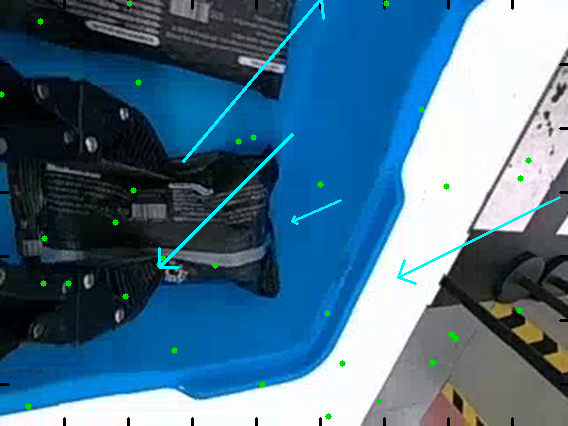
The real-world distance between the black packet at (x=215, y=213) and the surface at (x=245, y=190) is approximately 2 centimetres.
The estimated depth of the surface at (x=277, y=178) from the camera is 23 centimetres.
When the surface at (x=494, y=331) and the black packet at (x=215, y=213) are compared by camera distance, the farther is the surface at (x=494, y=331).
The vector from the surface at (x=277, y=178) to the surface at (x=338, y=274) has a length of 7 centimetres.
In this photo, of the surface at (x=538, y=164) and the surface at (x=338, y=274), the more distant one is the surface at (x=538, y=164).
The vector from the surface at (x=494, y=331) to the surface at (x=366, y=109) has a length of 149 centimetres.
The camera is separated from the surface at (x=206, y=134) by 20 centimetres.
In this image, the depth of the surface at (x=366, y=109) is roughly 18 centimetres.
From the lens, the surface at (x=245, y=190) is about 19 centimetres away.
